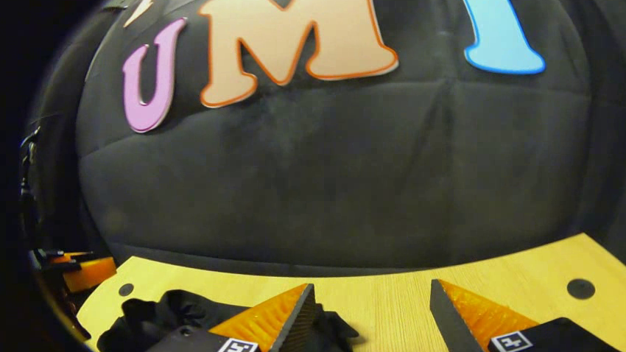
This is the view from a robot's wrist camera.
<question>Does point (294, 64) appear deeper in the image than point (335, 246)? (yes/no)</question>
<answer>No</answer>
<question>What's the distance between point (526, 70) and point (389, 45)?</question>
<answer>About 264 mm</answer>
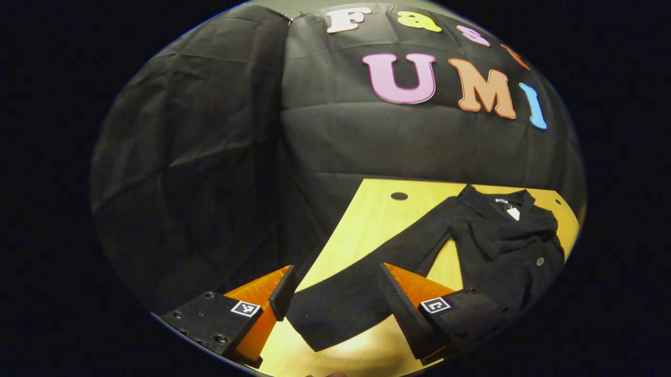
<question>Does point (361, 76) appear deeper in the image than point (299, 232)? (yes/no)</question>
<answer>No</answer>
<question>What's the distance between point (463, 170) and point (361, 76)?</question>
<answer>About 630 mm</answer>
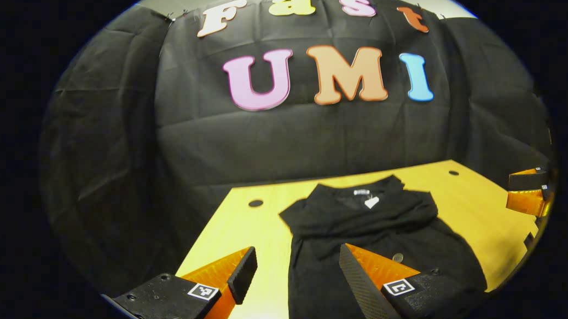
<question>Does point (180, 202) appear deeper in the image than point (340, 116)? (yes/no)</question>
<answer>Yes</answer>
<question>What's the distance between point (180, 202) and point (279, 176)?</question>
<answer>About 576 mm</answer>
